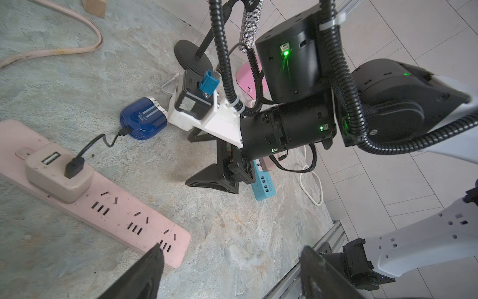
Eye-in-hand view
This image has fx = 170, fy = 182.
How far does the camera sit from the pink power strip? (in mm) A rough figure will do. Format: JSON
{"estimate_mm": 200}
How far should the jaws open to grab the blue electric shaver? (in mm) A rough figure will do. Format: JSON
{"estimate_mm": 61}
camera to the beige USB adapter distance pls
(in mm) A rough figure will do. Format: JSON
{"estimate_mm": 158}
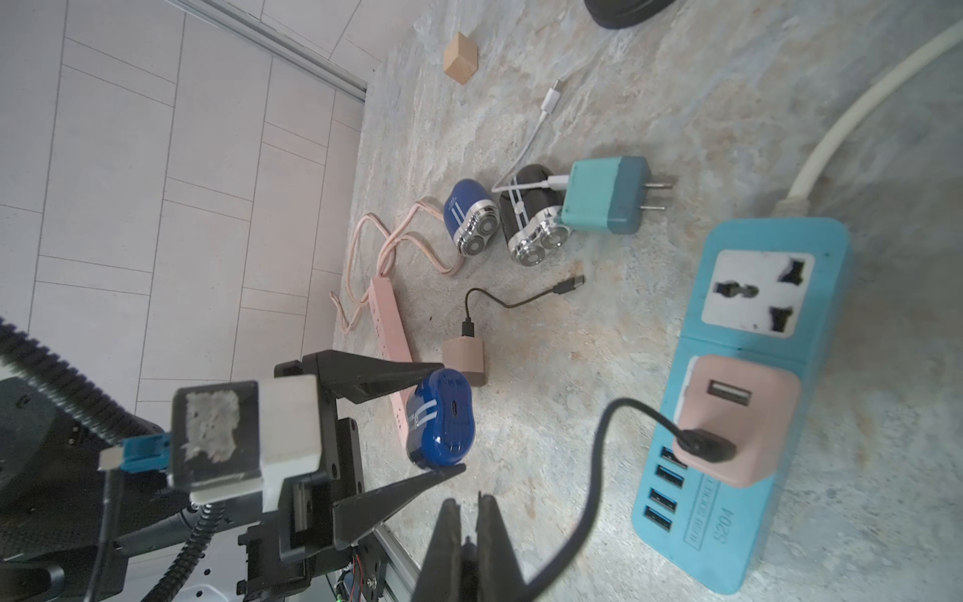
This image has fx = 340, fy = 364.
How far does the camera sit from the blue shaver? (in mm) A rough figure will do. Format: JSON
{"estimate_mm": 207}
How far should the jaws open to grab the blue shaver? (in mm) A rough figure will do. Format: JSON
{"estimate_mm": 46}
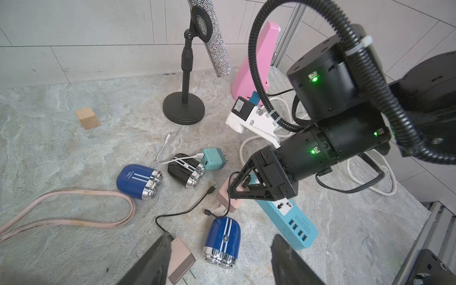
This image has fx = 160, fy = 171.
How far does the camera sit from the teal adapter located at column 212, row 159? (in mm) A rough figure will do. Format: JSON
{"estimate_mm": 343}
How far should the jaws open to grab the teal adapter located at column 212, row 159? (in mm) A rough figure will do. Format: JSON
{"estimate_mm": 55}
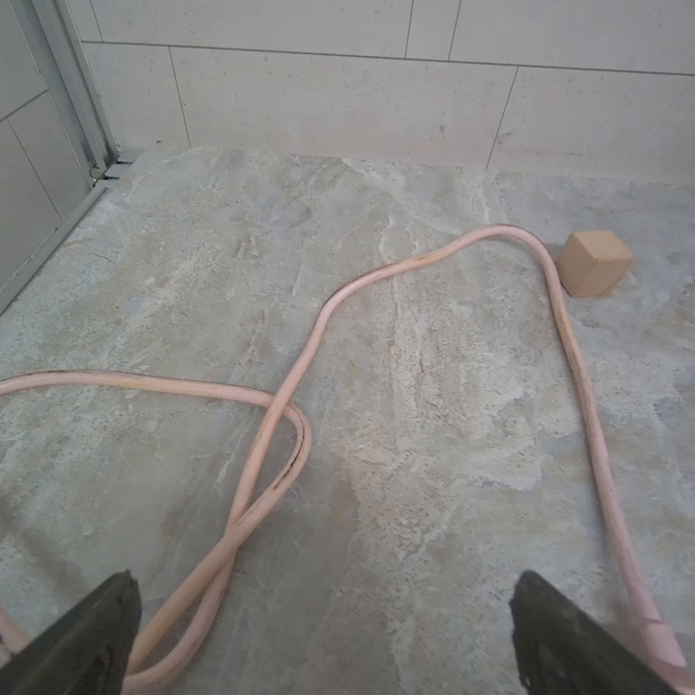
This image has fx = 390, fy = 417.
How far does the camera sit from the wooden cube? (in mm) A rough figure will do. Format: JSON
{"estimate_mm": 246}
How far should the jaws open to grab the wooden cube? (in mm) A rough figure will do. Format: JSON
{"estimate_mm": 42}
